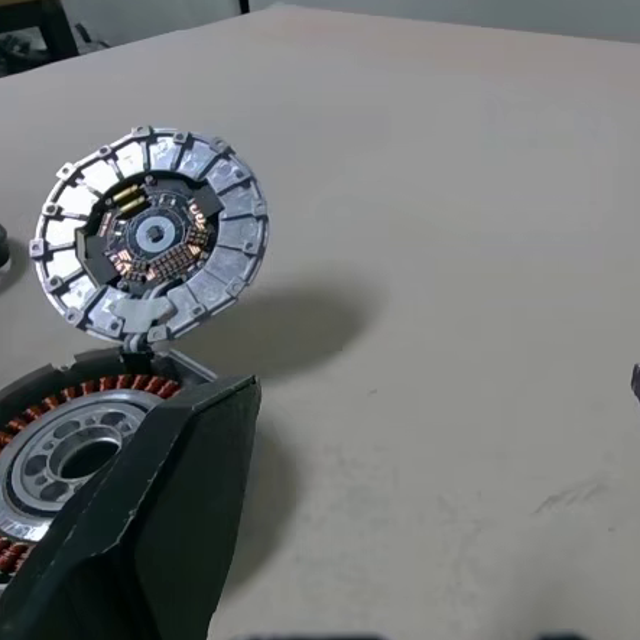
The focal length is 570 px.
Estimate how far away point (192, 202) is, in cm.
21.9
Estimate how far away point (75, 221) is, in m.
0.215
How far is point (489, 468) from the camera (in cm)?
18.4
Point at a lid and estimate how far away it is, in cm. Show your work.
Position in the image: (149, 241)
Edges: (45, 290), (254, 181)
Apparent size = sqrt((254 - 45)^2 + (290 - 181)^2) = 236 px
True size ≈ 8.7 cm
Distance from the camera = focal length * true size / apparent size = 570 * 8.7 / 236 = 21.0 cm
